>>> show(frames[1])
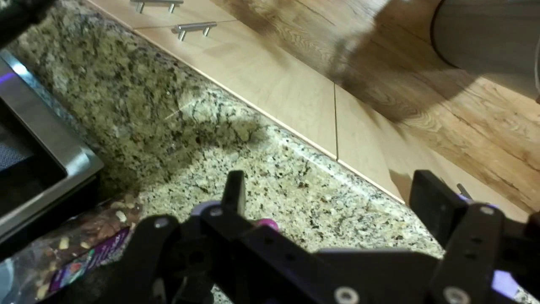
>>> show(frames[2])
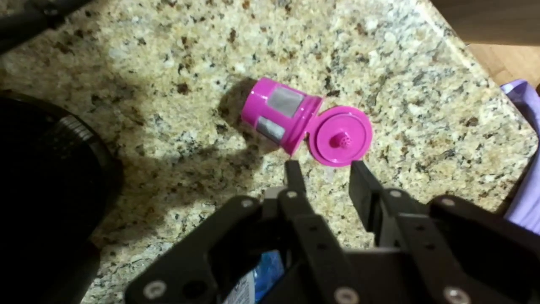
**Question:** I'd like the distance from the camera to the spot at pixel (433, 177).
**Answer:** 27.1 cm

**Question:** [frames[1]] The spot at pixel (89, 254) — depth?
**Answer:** 41.0 cm

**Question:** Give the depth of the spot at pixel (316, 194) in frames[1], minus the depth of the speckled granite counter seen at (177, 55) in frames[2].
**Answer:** 21.7 cm

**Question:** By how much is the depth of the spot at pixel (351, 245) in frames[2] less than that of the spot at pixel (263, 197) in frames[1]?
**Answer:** 16.5 cm

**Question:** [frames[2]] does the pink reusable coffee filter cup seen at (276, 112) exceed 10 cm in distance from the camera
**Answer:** yes

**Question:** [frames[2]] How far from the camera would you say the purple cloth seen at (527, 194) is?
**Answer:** 27.2 cm

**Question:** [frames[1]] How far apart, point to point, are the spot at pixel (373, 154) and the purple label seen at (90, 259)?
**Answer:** 47.9 cm

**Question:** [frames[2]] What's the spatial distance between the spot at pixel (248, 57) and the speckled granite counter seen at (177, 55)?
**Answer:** 5.1 cm

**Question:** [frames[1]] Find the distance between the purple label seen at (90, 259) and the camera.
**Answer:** 42.1 cm

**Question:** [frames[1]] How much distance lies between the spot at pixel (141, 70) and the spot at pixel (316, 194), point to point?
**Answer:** 29.1 cm

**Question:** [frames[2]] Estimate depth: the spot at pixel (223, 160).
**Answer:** 25.4 cm

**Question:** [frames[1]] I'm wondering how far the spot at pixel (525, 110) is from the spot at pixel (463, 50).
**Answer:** 48.3 cm

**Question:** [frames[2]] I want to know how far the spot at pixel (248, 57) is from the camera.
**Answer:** 22.6 cm

